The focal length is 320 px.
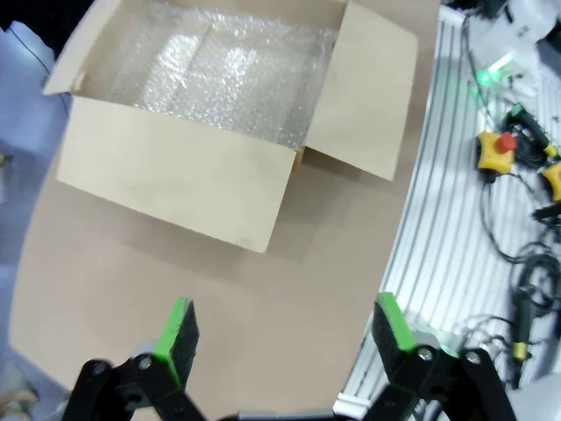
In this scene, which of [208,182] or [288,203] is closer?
[208,182]

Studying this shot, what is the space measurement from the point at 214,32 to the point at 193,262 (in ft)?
1.271

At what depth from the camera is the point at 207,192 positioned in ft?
1.231

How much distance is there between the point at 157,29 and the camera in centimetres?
47.3

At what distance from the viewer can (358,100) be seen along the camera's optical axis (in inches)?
14.74

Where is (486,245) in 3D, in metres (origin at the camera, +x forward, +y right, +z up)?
(0.592, 0.452, -0.065)

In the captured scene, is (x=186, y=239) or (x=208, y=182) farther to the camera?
(x=186, y=239)

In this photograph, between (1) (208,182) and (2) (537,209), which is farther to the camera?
(2) (537,209)

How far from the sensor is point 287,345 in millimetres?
430

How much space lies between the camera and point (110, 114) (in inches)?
14.82

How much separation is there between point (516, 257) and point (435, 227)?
0.237m

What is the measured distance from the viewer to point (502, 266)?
1.908ft

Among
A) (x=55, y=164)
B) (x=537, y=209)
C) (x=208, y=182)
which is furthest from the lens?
(x=537, y=209)

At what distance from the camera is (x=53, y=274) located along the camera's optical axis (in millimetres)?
442

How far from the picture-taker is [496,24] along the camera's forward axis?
1.790 feet

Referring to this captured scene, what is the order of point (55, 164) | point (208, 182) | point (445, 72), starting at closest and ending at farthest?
point (208, 182) < point (55, 164) < point (445, 72)

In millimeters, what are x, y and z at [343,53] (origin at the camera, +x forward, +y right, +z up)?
(374, 82, 211)

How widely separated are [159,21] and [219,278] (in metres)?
0.462

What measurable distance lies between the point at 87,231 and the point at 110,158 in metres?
0.151

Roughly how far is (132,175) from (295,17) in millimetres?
358

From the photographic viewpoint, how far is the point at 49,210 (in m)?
0.456

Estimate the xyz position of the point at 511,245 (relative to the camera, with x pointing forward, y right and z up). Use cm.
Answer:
(59.3, 53.1, -6.9)

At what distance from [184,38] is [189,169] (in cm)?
28.0
